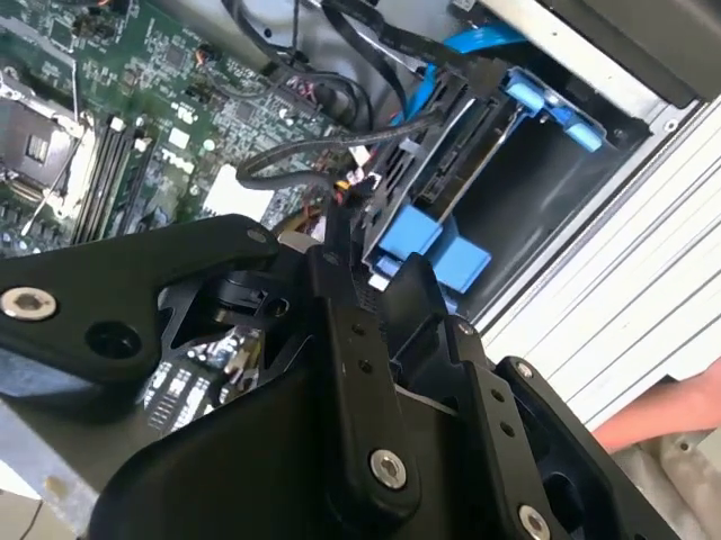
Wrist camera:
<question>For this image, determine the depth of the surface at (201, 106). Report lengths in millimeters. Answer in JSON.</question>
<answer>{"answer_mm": 338}</answer>
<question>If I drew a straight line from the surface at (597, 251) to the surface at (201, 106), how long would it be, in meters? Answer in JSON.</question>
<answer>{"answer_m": 0.348}</answer>
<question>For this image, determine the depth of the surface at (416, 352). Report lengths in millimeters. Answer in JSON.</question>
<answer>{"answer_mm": 124}</answer>
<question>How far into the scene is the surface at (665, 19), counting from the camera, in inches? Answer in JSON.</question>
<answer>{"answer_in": 6.3}</answer>
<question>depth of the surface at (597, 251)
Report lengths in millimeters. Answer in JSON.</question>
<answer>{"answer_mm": 384}</answer>
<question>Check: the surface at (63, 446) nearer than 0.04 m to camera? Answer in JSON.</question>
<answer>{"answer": false}</answer>
